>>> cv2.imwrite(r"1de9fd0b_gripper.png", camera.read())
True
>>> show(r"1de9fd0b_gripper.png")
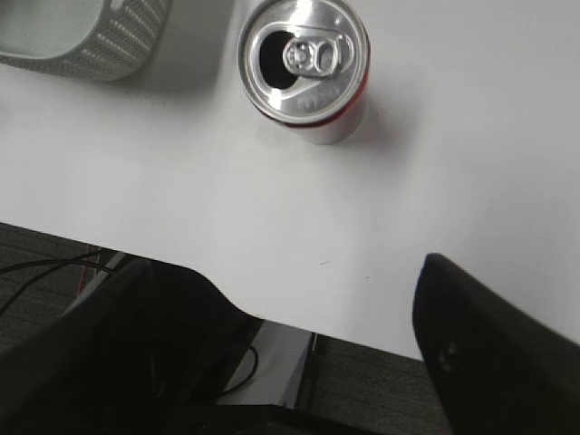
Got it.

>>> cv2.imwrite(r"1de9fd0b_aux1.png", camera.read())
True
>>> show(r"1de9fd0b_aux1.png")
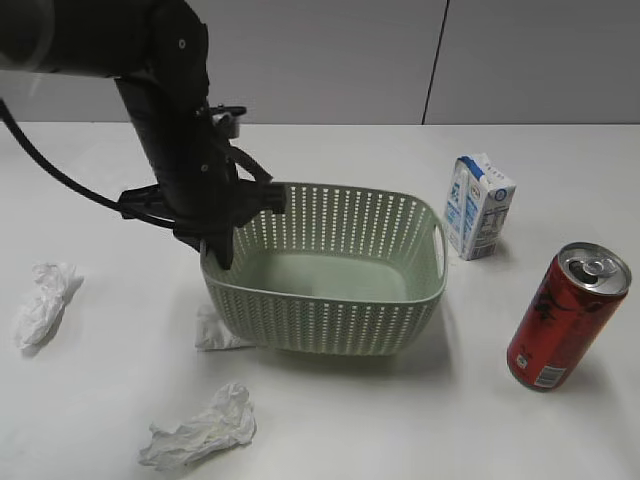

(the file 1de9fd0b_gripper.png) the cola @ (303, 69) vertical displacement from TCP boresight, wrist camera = 0.05 m up
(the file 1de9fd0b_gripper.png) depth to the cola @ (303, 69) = 0.18 m
